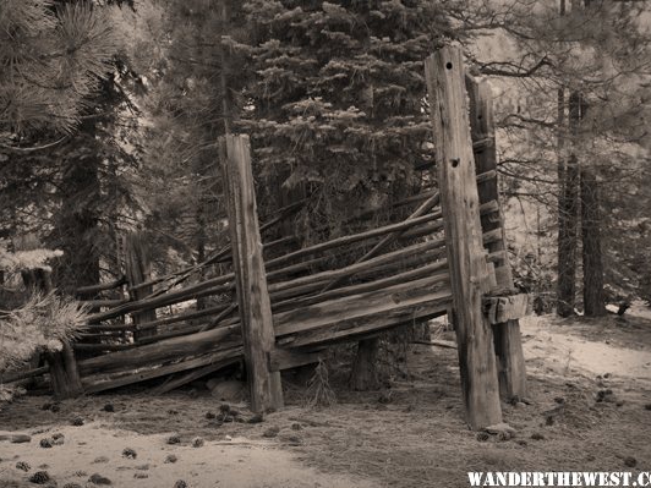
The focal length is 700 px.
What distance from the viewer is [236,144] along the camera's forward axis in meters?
7.08

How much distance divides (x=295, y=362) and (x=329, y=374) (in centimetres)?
158

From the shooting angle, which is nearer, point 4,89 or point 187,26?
point 4,89

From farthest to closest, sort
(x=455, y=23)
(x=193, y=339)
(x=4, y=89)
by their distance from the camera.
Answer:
(x=455, y=23), (x=193, y=339), (x=4, y=89)

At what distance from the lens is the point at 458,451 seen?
18.5 feet

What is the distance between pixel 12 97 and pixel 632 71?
330 inches

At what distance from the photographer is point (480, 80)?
26.3 feet

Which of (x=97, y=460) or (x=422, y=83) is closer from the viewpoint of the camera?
(x=97, y=460)

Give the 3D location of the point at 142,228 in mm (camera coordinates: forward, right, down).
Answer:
(9839, -2559, -223)

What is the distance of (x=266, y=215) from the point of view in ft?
31.0

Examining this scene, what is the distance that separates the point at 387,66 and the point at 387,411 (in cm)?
363

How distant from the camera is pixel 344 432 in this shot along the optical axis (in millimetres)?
6207

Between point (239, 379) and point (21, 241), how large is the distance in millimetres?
3042

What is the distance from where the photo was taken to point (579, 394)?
777 centimetres

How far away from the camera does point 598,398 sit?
770 cm

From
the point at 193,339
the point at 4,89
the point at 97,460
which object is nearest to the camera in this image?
the point at 4,89

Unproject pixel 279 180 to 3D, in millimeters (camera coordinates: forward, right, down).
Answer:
(9397, -613, -850)

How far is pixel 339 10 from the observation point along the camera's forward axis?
24.8 ft

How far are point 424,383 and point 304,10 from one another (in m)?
4.63

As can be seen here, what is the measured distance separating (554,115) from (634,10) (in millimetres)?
2260

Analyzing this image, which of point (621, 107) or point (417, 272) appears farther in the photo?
point (621, 107)

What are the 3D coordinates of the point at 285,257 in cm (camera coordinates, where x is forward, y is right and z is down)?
(778, -44, 15)

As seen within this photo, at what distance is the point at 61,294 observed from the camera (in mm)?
8370
